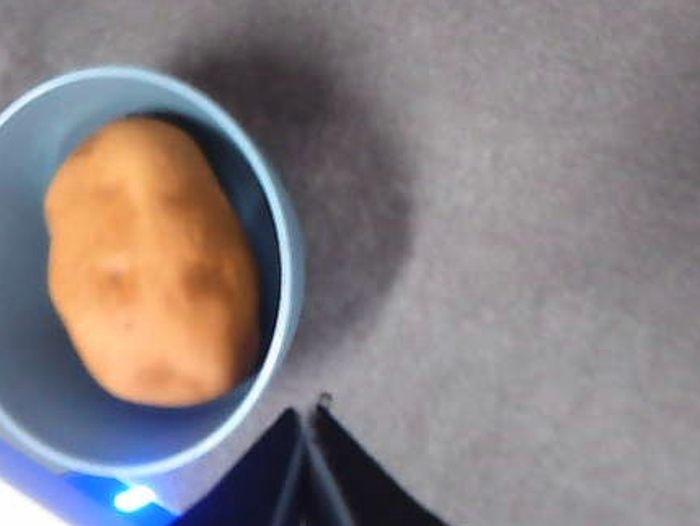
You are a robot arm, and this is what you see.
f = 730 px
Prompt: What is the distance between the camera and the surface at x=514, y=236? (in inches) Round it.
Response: 9 in.

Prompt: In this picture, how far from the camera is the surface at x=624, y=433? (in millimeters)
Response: 234 mm.

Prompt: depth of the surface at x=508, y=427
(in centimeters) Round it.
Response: 24 cm.

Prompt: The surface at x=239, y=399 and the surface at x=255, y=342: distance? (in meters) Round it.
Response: 0.02 m.

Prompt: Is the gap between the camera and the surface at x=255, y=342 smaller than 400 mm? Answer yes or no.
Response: Yes.

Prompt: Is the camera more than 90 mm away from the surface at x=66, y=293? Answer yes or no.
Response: Yes.

